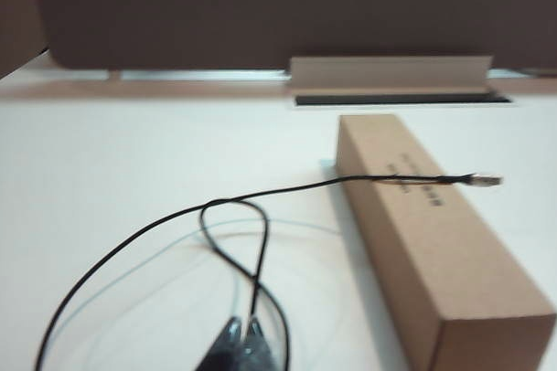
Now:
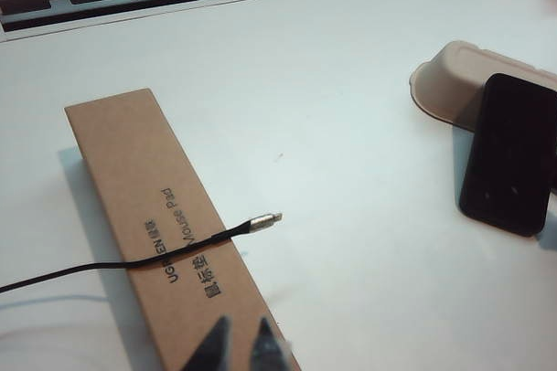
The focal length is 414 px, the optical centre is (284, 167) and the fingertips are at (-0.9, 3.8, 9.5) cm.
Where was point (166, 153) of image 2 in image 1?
[405, 139]
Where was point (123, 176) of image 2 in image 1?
[374, 143]
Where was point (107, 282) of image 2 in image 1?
[342, 225]
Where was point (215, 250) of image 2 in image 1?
[440, 186]
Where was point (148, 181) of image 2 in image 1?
[392, 148]
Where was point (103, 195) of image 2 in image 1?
[359, 148]
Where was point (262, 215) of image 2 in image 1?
[483, 175]
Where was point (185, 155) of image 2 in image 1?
[420, 142]
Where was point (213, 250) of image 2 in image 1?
[439, 186]
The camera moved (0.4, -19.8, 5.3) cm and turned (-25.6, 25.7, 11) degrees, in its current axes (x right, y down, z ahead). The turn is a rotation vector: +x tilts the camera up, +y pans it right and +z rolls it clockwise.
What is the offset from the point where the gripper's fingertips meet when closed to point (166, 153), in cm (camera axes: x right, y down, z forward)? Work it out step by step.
Same point in image 1: (405, 139)
Lens distortion: small
Without the rotation = (405, 139) rotated by (25.6, -25.7, -11) degrees = (188, -73)
Shift in y = -73 − 153 = -226 px
Pixels from centre = -73 − 167 = -240 px
Depth = (focal length × move down − pixels from centre × move ahead) ÷ shift = (414 × (-19.8) − (-240) × 5.3) ÷ (-226) = (-8197.2 − (-1272)) ÷ (-226) = -6925.2 ÷ (-226) = 30.6 cm
Right of the camera = (x − centre x) × depth ÷ focal length = (166 − 284) × 30.6 ÷ 414 = -8.7 cm
Down from the camera = (y − centre y) × depth ÷ focal length = (153 − 167) × 30.6 ÷ 414 = -1.0 cm
Offset = (right, down, depth) − fingertips = (-8.7, -1.0, 30.6) − (-0.9, 3.8, 9.5) = (-7.8, -4.8, 21.1) cm
Between the fingers? no
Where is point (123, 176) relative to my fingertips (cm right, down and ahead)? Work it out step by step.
Same point in image 1: (374, 143)
Lens distortion: small
Without the rotation = (374, 143) rotated by (25.6, -25.7, -11) degrees = (154, -66)
Shift in y = -66 − 176 = -242 px
Pixels from centre = -66 − 167 = -233 px
Depth = (focal length × move down − pixels from centre × move ahead) ÷ shift = (414 × (-19.8) − (-233) × 5.3) ÷ (-242) = (-8197.2 − (-1234.9)) ÷ (-242) = -6962.3 ÷ (-242) = 28.8 cm
Right of the camera = (x − centre x) × depth ÷ focal length = (123 − 284) × 28.8 ÷ 414 = -11.2 cm
Down from the camera = (y − centre y) × depth ÷ focal length = (176 − 167) × 28.8 ÷ 414 = 0.6 cm
Offset = (right, down, depth) − fingertips = (-11.2, 0.6, 28.8) − (-0.9, 3.8, 9.5) = (-10.3, -3.2, 19.3) cm
Between the fingers? no
